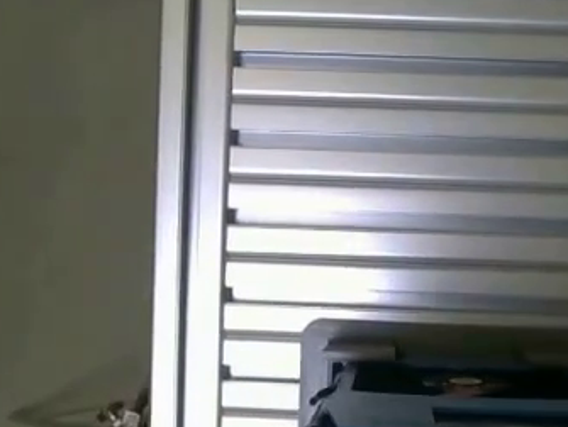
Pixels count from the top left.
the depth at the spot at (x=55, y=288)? 1.167 m
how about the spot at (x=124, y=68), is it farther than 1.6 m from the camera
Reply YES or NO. NO
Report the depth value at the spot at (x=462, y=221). 0.341 m
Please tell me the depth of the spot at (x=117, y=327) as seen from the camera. 1.142 m
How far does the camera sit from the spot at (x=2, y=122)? 1.201 m
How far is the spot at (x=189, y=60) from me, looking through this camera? 0.376 m
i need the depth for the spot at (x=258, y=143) 0.368 m
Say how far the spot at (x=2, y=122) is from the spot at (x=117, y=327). 0.389 m
